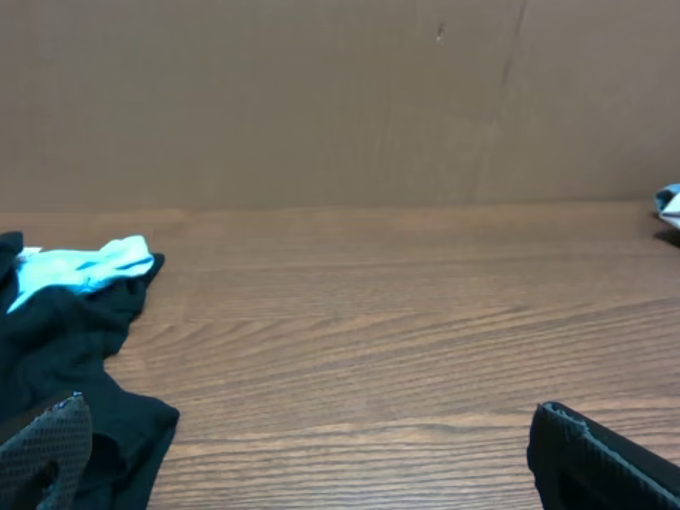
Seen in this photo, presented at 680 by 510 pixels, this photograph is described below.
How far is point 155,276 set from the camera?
1.453 feet

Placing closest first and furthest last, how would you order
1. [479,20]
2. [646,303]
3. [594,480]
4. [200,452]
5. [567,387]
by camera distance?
[594,480], [200,452], [567,387], [646,303], [479,20]

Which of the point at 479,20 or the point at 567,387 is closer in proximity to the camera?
the point at 567,387

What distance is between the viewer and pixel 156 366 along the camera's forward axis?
338 mm

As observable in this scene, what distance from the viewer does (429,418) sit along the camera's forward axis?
0.318 m

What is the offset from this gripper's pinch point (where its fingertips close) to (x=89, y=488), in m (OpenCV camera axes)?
(-0.128, 0.091, 0.142)

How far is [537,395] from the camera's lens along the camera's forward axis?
0.347m

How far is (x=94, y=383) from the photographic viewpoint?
297 mm

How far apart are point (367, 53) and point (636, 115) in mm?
407

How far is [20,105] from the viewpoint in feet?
1.589

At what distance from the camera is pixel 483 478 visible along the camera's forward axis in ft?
0.925

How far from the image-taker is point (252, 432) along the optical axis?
294mm

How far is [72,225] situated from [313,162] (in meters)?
0.302

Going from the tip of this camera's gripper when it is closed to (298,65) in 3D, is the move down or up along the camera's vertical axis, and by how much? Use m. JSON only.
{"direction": "up", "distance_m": 0.251}

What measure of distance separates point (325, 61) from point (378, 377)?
1.204 ft

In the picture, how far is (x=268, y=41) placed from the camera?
505 mm

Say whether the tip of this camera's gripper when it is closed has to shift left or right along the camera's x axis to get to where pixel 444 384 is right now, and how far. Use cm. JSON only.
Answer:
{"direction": "right", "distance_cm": 8.4}

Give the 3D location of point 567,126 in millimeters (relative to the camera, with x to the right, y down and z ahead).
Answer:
(312, -177, 649)

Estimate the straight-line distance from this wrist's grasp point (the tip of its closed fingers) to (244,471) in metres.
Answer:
0.205

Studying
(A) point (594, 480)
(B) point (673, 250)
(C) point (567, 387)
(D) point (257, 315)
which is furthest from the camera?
(B) point (673, 250)

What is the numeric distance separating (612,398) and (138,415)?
0.336 m

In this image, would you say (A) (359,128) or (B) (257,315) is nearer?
(B) (257,315)

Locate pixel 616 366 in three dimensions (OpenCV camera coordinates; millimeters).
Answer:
(225, 91, 385)

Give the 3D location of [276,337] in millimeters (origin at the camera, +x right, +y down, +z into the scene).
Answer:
(-53, 69, 379)

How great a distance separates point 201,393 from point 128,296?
11.9 cm

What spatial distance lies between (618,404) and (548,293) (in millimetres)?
148

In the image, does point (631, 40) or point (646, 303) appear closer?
point (646, 303)
